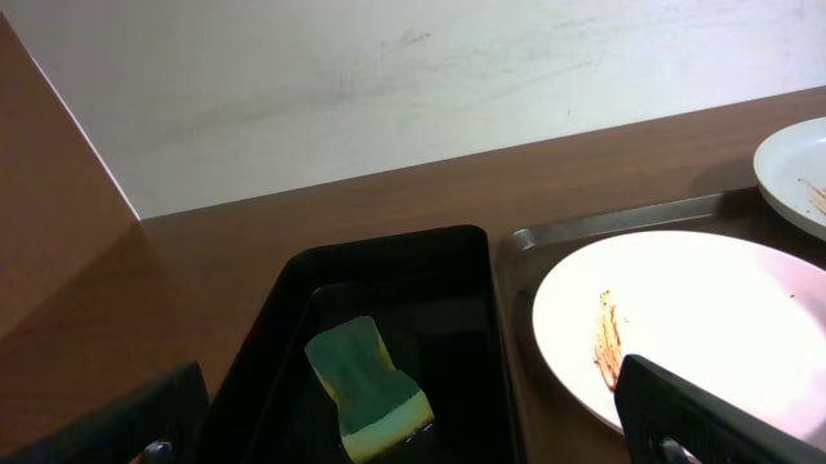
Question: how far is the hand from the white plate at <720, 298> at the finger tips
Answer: 29.0 cm

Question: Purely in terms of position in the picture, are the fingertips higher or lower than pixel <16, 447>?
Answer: Higher

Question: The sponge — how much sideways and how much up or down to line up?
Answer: Left: 1.8 cm, down: 13.1 cm

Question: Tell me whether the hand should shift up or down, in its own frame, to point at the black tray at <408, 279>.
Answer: Down

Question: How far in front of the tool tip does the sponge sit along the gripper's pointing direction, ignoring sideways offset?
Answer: 10.9 cm

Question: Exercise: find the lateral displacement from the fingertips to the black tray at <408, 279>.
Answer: Left: 0.5 cm

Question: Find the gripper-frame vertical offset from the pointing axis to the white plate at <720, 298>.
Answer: Down: 9.6 cm

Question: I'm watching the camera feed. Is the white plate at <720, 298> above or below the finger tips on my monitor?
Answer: Above

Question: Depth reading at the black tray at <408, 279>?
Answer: 39.4 cm

